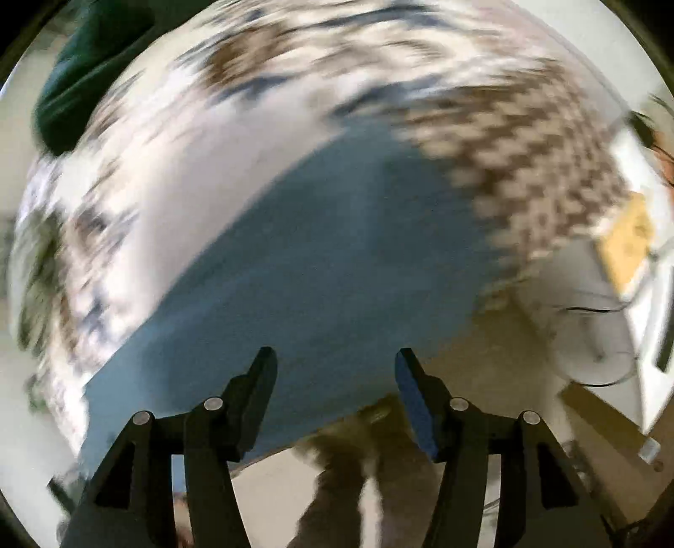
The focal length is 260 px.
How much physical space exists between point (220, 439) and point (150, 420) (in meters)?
0.03

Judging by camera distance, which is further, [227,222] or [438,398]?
[227,222]

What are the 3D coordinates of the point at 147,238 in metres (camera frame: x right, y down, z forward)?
(-0.251, -0.062, 0.263)

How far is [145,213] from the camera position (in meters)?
0.26

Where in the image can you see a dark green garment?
[89, 76]

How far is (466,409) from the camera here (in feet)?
0.23

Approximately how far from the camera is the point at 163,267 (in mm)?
260

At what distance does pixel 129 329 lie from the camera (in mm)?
280

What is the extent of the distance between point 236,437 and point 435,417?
0.204 feet

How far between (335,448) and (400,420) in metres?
0.21

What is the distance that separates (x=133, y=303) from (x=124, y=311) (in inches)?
1.37

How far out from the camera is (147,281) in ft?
0.87

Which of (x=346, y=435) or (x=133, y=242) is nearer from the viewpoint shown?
(x=133, y=242)

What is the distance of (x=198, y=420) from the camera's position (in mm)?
65

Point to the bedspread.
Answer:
(527,169)

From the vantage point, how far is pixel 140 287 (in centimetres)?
26.9

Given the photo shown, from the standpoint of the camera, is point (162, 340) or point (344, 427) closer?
point (162, 340)

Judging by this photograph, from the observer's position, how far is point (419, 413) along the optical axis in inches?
3.14

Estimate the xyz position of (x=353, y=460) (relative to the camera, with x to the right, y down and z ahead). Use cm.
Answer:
(4.2, 51.6, 63.0)
